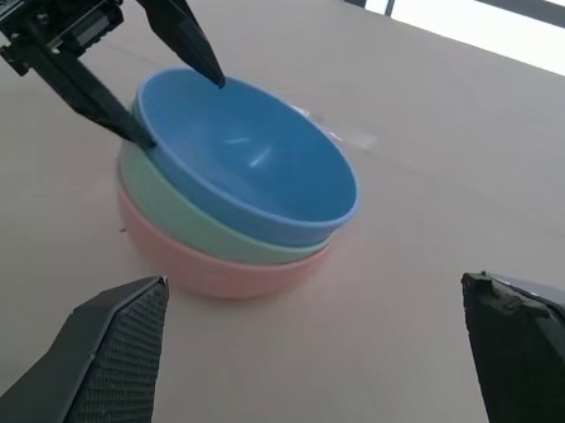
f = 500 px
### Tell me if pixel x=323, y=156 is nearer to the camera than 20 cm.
Nope

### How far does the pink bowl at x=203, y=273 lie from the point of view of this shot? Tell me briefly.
Roughly 25.7 cm from the viewpoint.

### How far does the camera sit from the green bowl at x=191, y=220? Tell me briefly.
Approximately 23.8 cm.

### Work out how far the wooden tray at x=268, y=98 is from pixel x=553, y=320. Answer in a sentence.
I'd need a view that shows the wooden tray, and this one doesn't.

